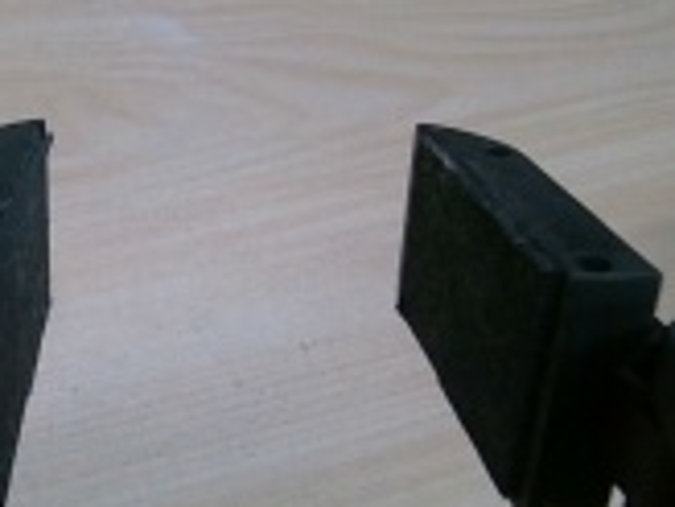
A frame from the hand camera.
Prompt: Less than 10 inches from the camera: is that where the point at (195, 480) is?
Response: Yes

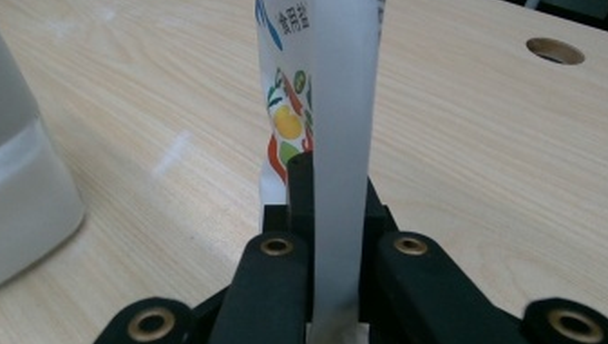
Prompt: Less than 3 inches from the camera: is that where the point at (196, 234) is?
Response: No

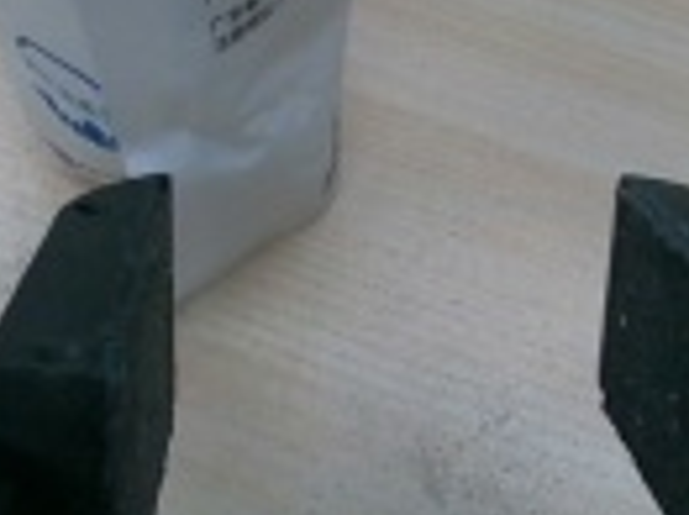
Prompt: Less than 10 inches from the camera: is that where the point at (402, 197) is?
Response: Yes

